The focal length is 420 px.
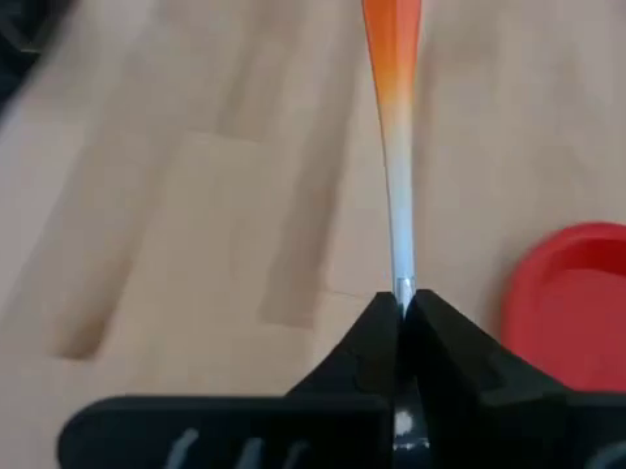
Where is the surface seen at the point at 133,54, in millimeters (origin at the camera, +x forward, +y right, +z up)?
(268, -108, 109)

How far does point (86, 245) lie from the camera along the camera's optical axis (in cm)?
22.0

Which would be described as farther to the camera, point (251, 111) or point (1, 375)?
point (251, 111)

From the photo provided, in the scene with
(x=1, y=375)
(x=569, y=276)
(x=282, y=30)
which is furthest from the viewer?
(x=282, y=30)

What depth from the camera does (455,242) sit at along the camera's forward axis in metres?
0.23

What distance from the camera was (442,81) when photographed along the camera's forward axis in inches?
10.89

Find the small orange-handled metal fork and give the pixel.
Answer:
[395, 145]

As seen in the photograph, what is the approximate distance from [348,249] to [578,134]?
18.1 centimetres

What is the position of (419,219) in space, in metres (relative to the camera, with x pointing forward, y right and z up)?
(0.236, 0.060, 0.008)

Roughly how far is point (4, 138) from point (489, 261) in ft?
0.88

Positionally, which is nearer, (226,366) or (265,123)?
(226,366)

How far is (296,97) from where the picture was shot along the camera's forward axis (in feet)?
0.86

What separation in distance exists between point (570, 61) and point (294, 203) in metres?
0.24

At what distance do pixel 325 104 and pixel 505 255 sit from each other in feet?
0.46

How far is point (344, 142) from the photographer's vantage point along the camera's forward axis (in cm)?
25.2

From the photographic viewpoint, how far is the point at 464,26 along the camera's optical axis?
0.30 meters

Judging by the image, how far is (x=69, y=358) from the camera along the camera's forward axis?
19.9 cm

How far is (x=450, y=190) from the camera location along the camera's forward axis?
0.24 meters
